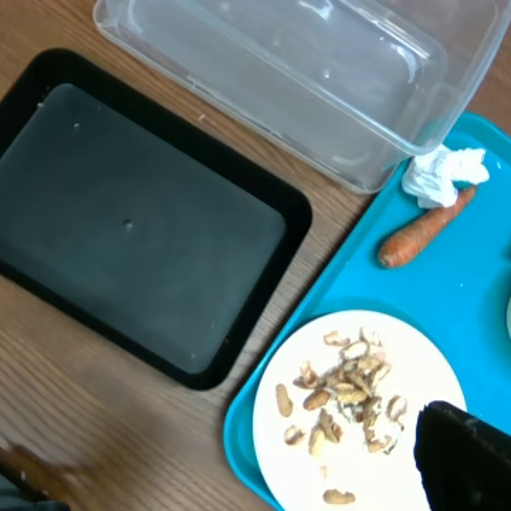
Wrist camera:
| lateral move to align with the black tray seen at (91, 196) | left: 3.6 in |
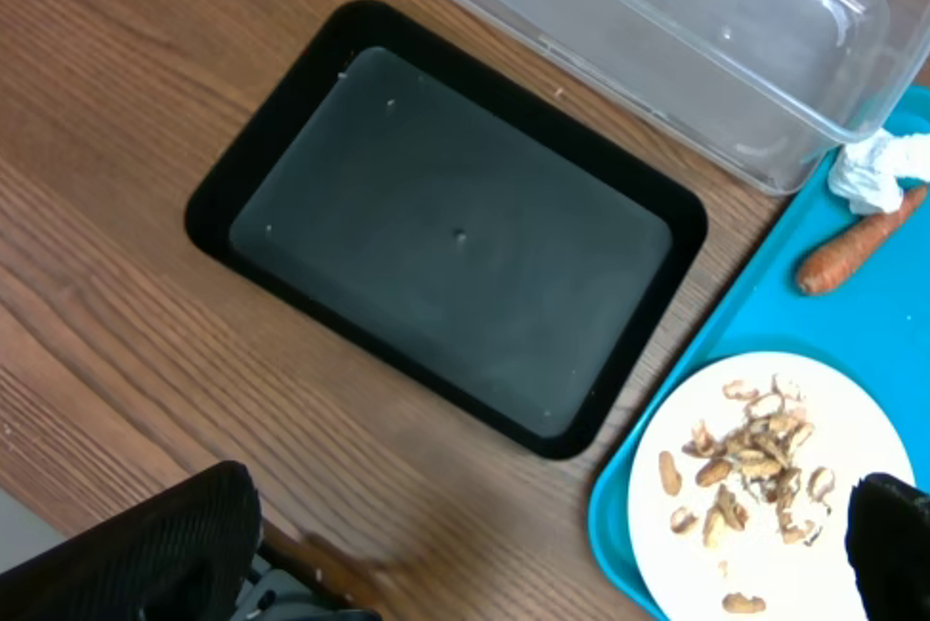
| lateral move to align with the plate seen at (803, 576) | right: 6.1 in |
